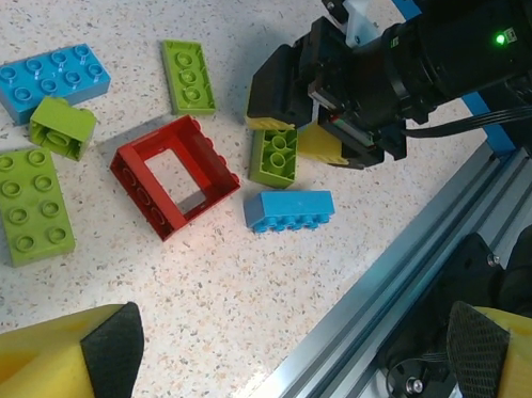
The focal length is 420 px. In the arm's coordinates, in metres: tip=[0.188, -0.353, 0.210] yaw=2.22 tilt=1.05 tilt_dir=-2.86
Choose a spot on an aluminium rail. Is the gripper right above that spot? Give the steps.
Aluminium rail: pixel (377, 324)
Spot straight below the gripper: (120, 361)
Gap right in the image: about 0.201 m
Gap up in the image: about 0.035 m
Image right, in the arm's axes = (cos(yaw), sin(yaw)) = (cos(2.22), sin(2.22)) = (-0.605, 0.797)
Image up, in the arm's axes = (-sin(yaw), cos(yaw)) = (-0.797, -0.605)
Move = gap right * image right + gap up * image up = 0.201 * (-0.605, 0.797) + 0.035 * (-0.797, -0.605) = (-0.150, 0.139) m
Goal = tip + move = (0.188, -0.353) + (-0.150, 0.139) = (0.038, -0.214) m
Distance to move = sqrt((-0.150)^2 + 0.139^2) = 0.205 m
Lined up (within 0.02 m)? 0.205 >= 0.02, so no
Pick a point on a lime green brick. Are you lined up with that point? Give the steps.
Lime green brick: pixel (272, 157)
Spot straight below the gripper: (120, 361)
Gap right in the image: about 0.084 m
Gap up in the image: about 0.151 m
Image right, in the arm's axes = (cos(yaw), sin(yaw)) = (cos(2.22), sin(2.22)) = (-0.605, 0.797)
Image up, in the arm's axes = (-sin(yaw), cos(yaw)) = (-0.797, -0.605)
Move = gap right * image right + gap up * image up = 0.084 * (-0.605, 0.797) + 0.151 * (-0.797, -0.605) = (-0.171, -0.024) m
Goal = tip + move = (0.188, -0.353) + (-0.171, -0.024) = (0.017, -0.377) m
Distance to move = sqrt((-0.171)^2 + (-0.024)^2) = 0.173 m
Lined up (within 0.02 m)? 0.173 >= 0.02, so no
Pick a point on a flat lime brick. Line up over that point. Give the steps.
Flat lime brick: pixel (30, 204)
Spot straight below the gripper: (120, 361)
Gap right in the image: about -0.067 m
Gap up in the image: about 0.079 m
Image right, in the arm's axes = (cos(yaw), sin(yaw)) = (cos(2.22), sin(2.22)) = (-0.605, 0.797)
Image up, in the arm's axes = (-sin(yaw), cos(yaw)) = (-0.797, -0.605)
Move = gap right * image right + gap up * image up = -0.067 * (-0.605, 0.797) + 0.079 * (-0.797, -0.605) = (-0.022, -0.101) m
Goal = tip + move = (0.188, -0.353) + (-0.022, -0.101) = (0.166, -0.454) m
Distance to move = sqrt((-0.022)^2 + (-0.101)^2) = 0.103 m
Lined up already (within 0.02 m)? 0.103 >= 0.02, so no
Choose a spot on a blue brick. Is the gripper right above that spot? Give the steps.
Blue brick: pixel (290, 209)
Spot straight below the gripper: (120, 361)
Gap right in the image: about 0.095 m
Gap up in the image: about 0.105 m
Image right, in the arm's axes = (cos(yaw), sin(yaw)) = (cos(2.22), sin(2.22)) = (-0.605, 0.797)
Image up, in the arm's axes = (-sin(yaw), cos(yaw)) = (-0.797, -0.605)
Move = gap right * image right + gap up * image up = 0.095 * (-0.605, 0.797) + 0.105 * (-0.797, -0.605) = (-0.141, 0.012) m
Goal = tip + move = (0.188, -0.353) + (-0.141, 0.012) = (0.047, -0.341) m
Distance to move = sqrt((-0.141)^2 + 0.012^2) = 0.142 m
Lined up (within 0.02 m)? 0.142 >= 0.02, so no
